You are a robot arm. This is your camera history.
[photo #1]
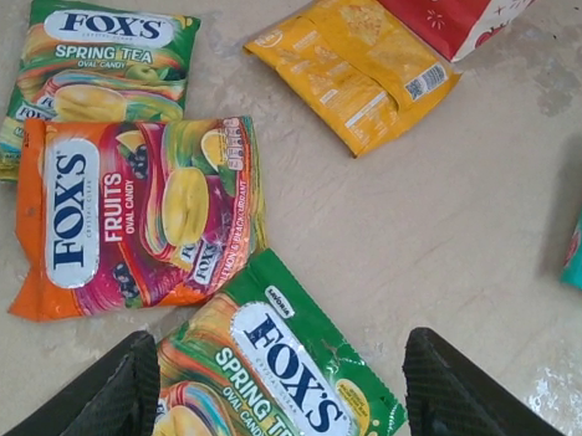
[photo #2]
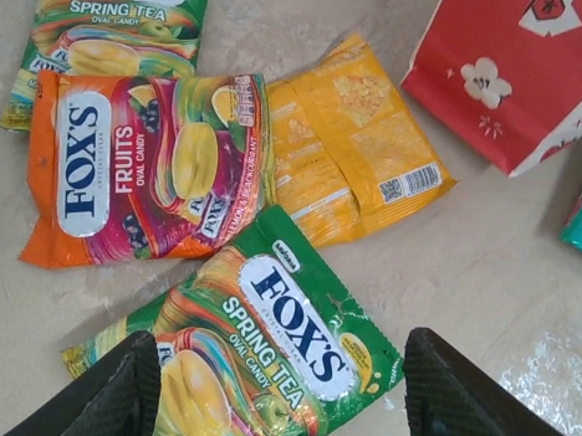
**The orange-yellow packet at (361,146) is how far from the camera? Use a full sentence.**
Relative to the camera, the orange-yellow packet at (361,146) sits at a depth of 14.1 inches.

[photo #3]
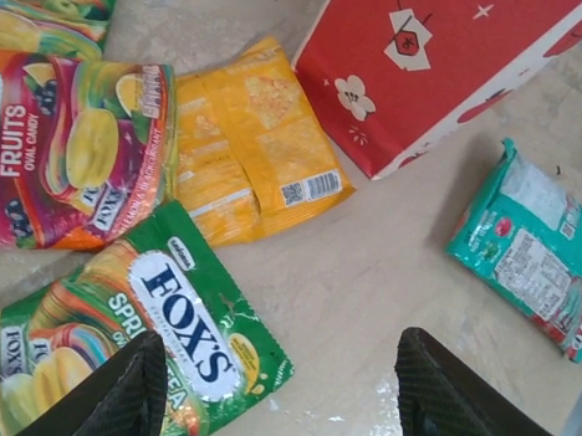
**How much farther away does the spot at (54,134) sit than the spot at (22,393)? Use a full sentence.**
Subtracting the depth of the spot at (22,393) from that of the spot at (54,134) gives 1.7 inches.

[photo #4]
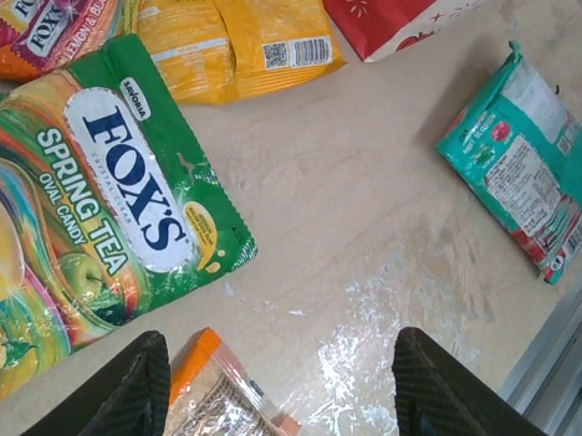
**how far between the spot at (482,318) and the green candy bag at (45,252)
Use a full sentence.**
The 3D distance between the spot at (482,318) and the green candy bag at (45,252) comes to 11.4 inches.

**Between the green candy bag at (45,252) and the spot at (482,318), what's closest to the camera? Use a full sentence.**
Comparing the green candy bag at (45,252) and the spot at (482,318), the smaller distance from the camera belongs to the green candy bag at (45,252).

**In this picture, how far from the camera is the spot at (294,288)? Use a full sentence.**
The z-distance from the camera to the spot at (294,288) is 11.6 inches.

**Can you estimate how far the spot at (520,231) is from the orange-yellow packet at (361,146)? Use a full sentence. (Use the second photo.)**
Taking depth into account, the orange-yellow packet at (361,146) and the spot at (520,231) are 5.5 inches apart.

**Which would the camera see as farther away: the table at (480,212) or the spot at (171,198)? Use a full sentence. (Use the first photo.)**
Between the table at (480,212) and the spot at (171,198), the object deeper in the scene is the table at (480,212).

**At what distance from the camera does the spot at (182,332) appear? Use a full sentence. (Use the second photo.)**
The distance from the camera to the spot at (182,332) is 11.2 inches.

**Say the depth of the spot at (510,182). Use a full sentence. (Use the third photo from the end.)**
The distance from the camera to the spot at (510,182) is 15.3 inches.

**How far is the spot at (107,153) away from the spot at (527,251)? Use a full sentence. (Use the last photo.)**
A string stretched from the spot at (107,153) to the spot at (527,251) would measure 12.0 inches.

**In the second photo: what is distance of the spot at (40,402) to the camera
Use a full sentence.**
The camera sees the spot at (40,402) at a depth of 11.5 inches.

